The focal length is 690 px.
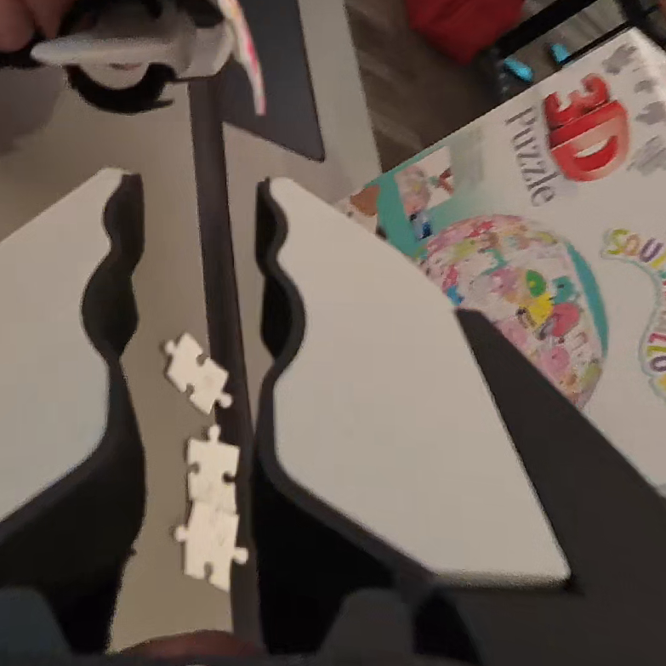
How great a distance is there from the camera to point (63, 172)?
0.295 meters

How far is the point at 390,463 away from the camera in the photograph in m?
0.077

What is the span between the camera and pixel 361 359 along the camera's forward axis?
8.9cm

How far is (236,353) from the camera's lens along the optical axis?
346 mm

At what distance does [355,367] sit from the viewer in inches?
3.45
